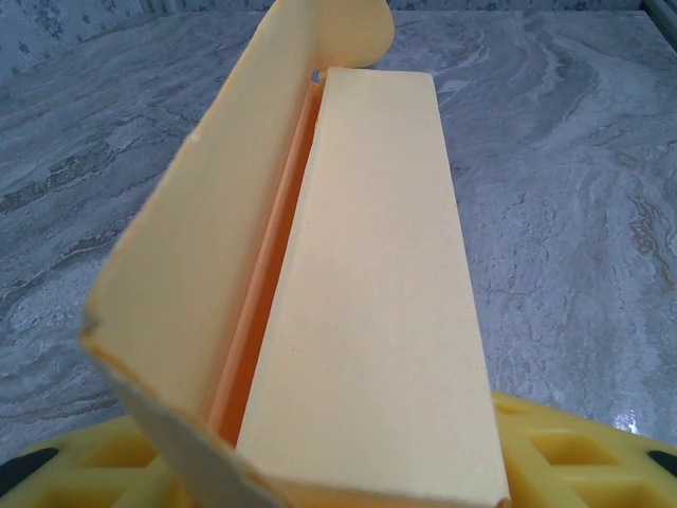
Input: For this image, determine the depth of the surface at <560, 270>.
Output: about 21.5 centimetres
Input: If I drew a straight line from the surface at <560, 270> to the surface at <531, 156>, how long would it be?
Output: about 10.9 centimetres
Input: The surface at <5, 207> vs the surface at <74, 303>: is the first one farther from the camera?
Output: yes
